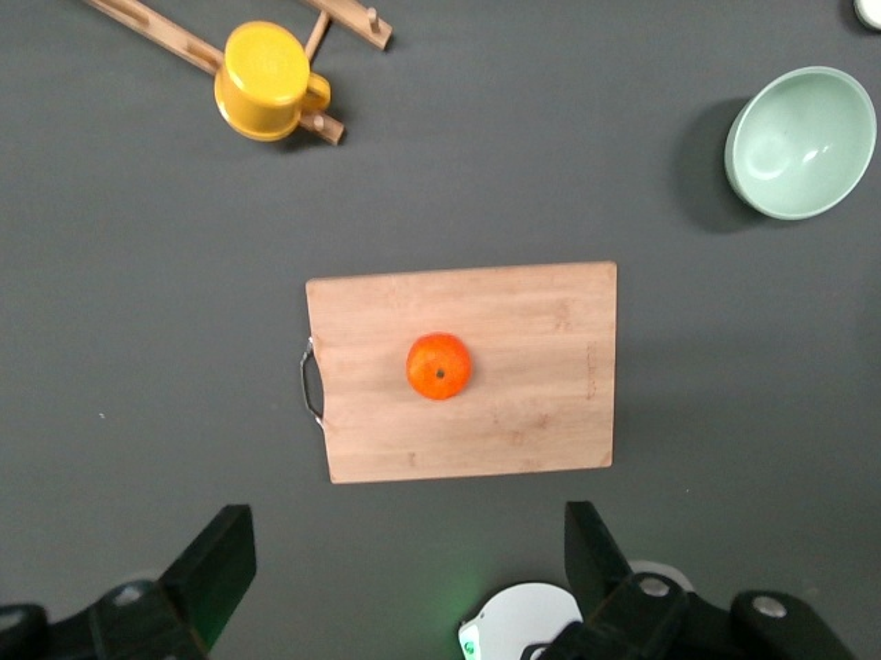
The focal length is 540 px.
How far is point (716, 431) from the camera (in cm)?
62.0
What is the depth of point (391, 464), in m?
0.612
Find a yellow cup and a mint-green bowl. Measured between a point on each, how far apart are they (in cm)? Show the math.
Yellow cup: pixel (264, 81), depth ≈ 42.3 cm
Mint-green bowl: pixel (800, 145), depth ≈ 53.3 cm
Difference across the image ≈ 50.2 cm
Depth difference = 53.3 − 42.3 = 11.0 cm
Total distance = √(difference across the image² + depth difference²) = √(50.2² + 11.0²) = 51.4 cm
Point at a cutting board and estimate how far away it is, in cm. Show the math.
Location: (533, 411)
Opposite edges: (322, 381), (615, 364)
Apparent size = √((615 − 322)² + (381 − 364)²) = 293 px
Real size ≈ 32.3 cm
Distance = focal length × real size / apparent size = 540 × 32.3 / 293 = 59.5 cm
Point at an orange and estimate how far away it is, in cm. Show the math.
Location: (438, 360)
Opposite edges: (439, 333), (439, 399)
Apparent size = 399 − 333 = 66 px
Real size ≈ 6.8 cm
Distance = focal length × real size / apparent size = 540 × 6.8 / 66 = 55.6 cm
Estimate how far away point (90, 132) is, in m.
0.529
